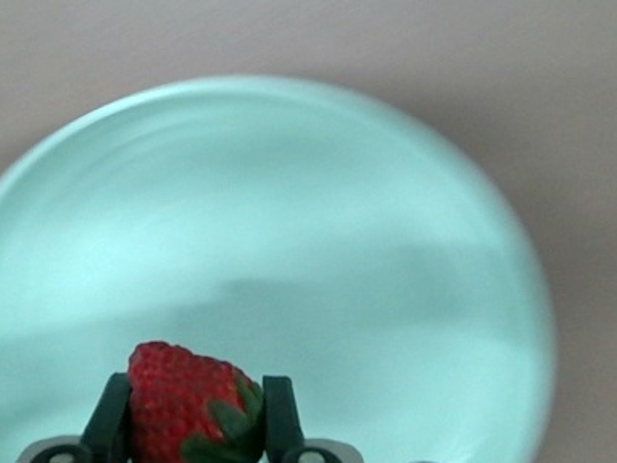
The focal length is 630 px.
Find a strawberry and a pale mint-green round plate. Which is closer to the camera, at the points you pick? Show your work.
Strawberry: at (195, 408), depth ≈ 13.1 cm
Pale mint-green round plate: at (274, 225), depth ≈ 21.6 cm
Depths: 13.1 < 21.6
Closer: strawberry
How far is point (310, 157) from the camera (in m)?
0.208
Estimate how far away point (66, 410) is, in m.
0.232
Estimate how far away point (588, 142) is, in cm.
20.8
